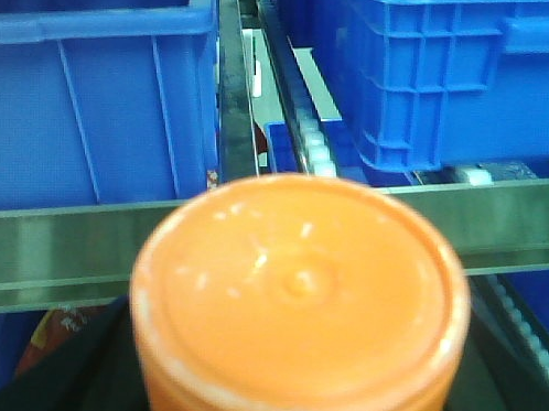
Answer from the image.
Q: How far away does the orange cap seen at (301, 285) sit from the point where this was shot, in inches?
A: About 3.2 in.
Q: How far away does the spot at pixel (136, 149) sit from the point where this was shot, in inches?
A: About 16.8 in.
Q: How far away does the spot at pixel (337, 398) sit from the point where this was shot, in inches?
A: About 2.8 in.
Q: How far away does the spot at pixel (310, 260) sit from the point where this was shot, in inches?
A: About 3.4 in.
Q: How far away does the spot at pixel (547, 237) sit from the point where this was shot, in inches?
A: About 19.3 in.
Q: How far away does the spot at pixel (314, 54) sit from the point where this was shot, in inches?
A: About 31.9 in.
